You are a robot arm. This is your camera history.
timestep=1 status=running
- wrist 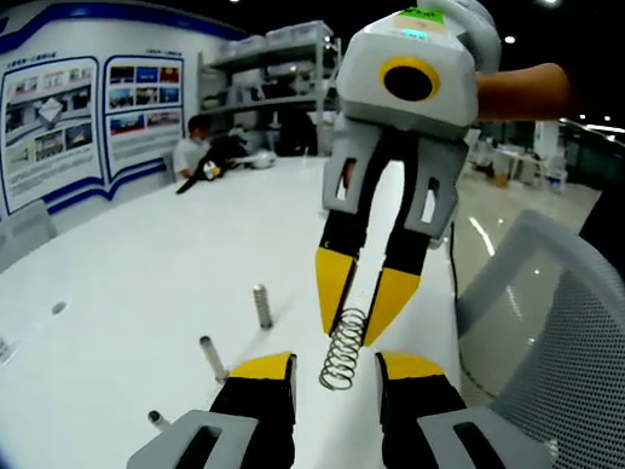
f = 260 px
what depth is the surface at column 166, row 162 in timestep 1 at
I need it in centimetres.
221
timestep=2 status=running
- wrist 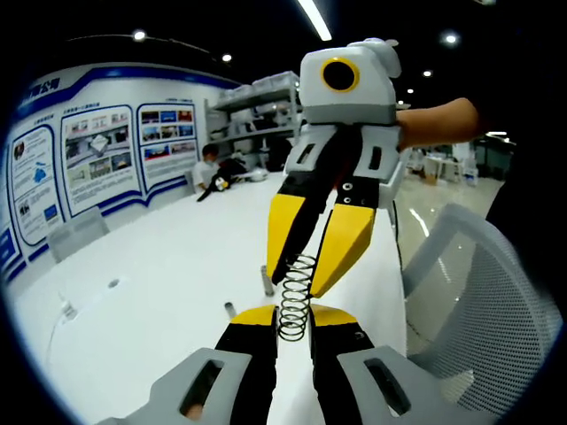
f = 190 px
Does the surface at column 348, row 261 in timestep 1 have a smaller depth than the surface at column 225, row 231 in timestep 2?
yep
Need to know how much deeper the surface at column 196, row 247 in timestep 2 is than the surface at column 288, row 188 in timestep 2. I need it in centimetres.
36
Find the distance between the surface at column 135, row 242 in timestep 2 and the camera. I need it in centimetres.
52
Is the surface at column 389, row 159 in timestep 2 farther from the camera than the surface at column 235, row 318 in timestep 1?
nope
